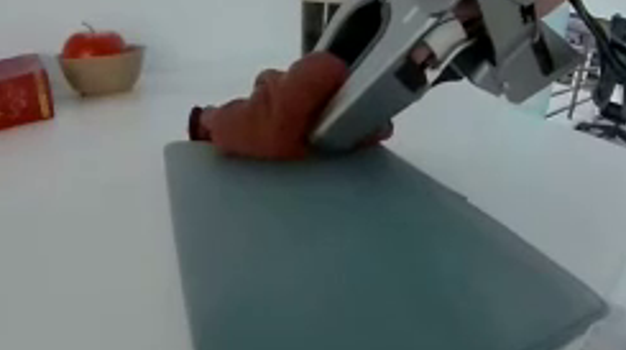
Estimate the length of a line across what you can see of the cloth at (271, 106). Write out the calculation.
True size ≈ 5.7 cm
Edges: (256, 78), (301, 159)
Size in the image = sqrt((301 - 256)^2 + (159 - 78)^2) = 93 px
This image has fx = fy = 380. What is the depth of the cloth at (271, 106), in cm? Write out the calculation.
Distance from the camera = focal length * true size / size in the image = 380 * 5.7 / 93 = 23.3 cm
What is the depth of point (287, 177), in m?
0.215
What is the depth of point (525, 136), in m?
0.376
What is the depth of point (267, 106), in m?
0.222
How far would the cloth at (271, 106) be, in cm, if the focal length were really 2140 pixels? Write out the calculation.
Distance from the camera = focal length * true size / size in the image = 2140 * 5.7 / 93 = 131.2 cm
